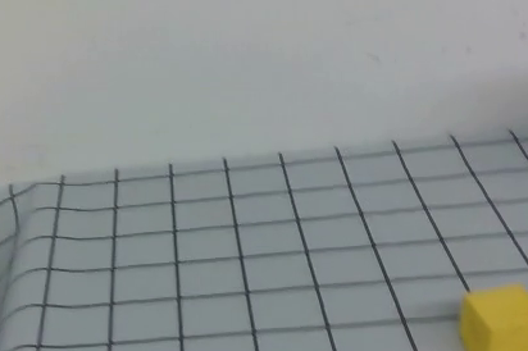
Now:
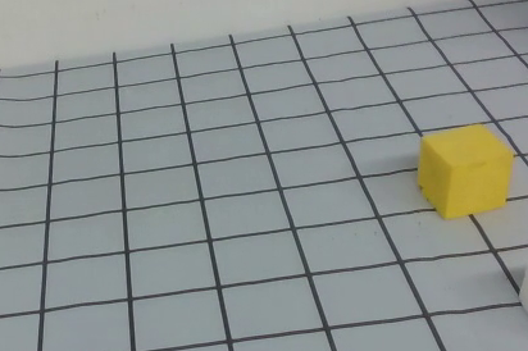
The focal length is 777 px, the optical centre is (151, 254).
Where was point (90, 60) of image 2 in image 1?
[148, 171]
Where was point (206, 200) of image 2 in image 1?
[258, 333]
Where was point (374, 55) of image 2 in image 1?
[418, 187]
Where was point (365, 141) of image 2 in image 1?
[409, 281]
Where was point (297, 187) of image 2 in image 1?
[344, 326]
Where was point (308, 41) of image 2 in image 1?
[354, 166]
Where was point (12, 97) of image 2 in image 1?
[74, 207]
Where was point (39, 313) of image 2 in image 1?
out of view
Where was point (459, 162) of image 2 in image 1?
[499, 325]
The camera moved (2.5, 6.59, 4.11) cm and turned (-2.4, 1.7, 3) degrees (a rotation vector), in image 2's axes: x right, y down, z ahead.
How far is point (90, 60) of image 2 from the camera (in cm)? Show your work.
Match in image 1: (148, 171)
Lens distortion: small
Without the rotation = (148, 171) rotated by (2.4, -1.7, -3) degrees = (120, 139)
Shift in y = 139 - 60 = 79 px
Pixels from centre = 139 - 254 = -115 px
Depth = (focal length * move down - pixels from centre * move ahead) / shift = (777 * 6.59 - (-115) * 4.11) / 79 = (5120.43 - (-472.65)) / 79 = 5593.08 / 79 = 70.8 cm
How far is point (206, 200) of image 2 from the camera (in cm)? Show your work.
Match in image 1: (258, 333)
Lens distortion: small
Without the rotation = (258, 333) rotated by (2.4, -1.7, -3) degrees = (237, 295)
Shift in y = 295 - 200 = 95 px
Pixels from centre = 295 - 254 = 41 px
Depth = (focal length * move down - pixels from centre * move ahead) / shift = (777 * 6.59 - 41 * 4.11) / 95 = (5120.43 - 168.51) / 95 = 4951.92 / 95 = 52.1 cm
